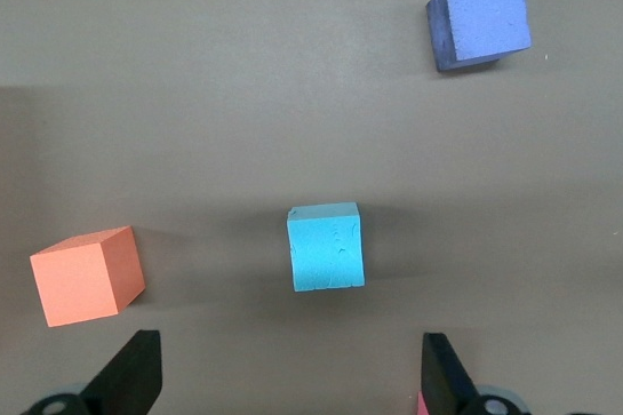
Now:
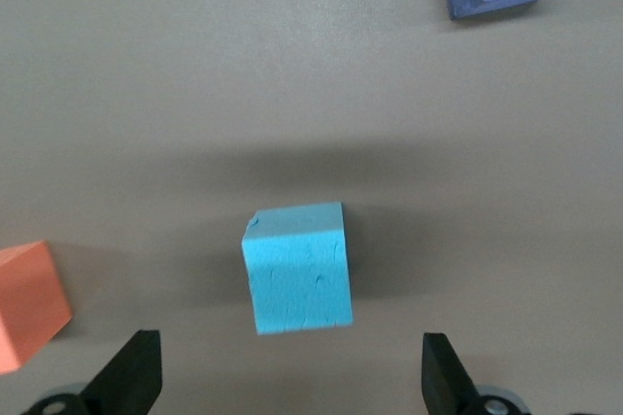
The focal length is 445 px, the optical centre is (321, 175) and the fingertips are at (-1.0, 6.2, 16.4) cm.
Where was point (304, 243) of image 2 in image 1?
[331, 224]
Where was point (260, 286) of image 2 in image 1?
[298, 254]
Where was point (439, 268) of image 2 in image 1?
[432, 254]
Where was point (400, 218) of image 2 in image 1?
[401, 215]
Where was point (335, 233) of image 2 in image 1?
[353, 218]
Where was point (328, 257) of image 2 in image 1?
[348, 235]
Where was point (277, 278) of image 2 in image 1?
[310, 249]
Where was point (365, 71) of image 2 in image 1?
[375, 106]
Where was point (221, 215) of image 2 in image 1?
[265, 210]
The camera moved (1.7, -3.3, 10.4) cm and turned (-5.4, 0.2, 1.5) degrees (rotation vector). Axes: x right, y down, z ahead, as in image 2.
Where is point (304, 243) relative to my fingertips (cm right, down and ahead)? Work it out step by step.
Match in image 1: (331, 224)
Lens distortion: small
Corrected for the turn = (331, 224) rotated by (5.4, -0.2, -1.5) degrees = (330, 182)
Parallax in y = 182 - 243 = -61 px
Pixels from centre = 182 - 175 = 7 px
Depth = (focal length × move down - pixels from centre × move ahead) / parallax = (445 × (-3.3) - 7 × 10.4) / (-61) = (-1468.5 - 72.8) / (-61) = -1541.3 / (-61) = 25.3 cm
Right of the camera = (x - centre x) × depth / focal length = (304 - 321) × 25.3 / 445 = -1.0 cm
Down from the camera = (y - centre y) × depth / focal length = (243 - 175) × 25.3 / 445 = 3.9 cm
Offset = (right, down, depth) - fingertips = (-1.0, 3.9, 25.3) - (-1.0, 6.2, 16.4) = (0.0, -2.3, 8.9) cm
Between the fingers? no
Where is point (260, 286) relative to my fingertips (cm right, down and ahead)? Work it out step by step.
Match in image 1: (298, 254)
Lens distortion: small
Corrected for the turn = (298, 254) rotated by (5.4, -0.2, -1.5) degrees = (298, 212)
Parallax in y = 212 - 286 = -74 px
Pixels from centre = 212 - 175 = 37 px
Depth = (focal length × move down - pixels from centre × move ahead) / parallax = (445 × (-3.3) - 37 × 10.4) / (-74) = (-1468.5 - 384.8) / (-74) = -1853.3 / (-74) = 25.0 cm
Right of the camera = (x - centre x) × depth / focal length = (260 - 321) × 25.0 / 445 = -3.4 cm
Down from the camera = (y - centre y) × depth / focal length = (286 - 175) × 25.0 / 445 = 6.2 cm
Offset = (right, down, depth) - fingertips = (-3.4, 6.2, 25.0) - (-1.0, 6.2, 16.4) = (-2.4, 0.0, 8.6) cm
Between the fingers? no
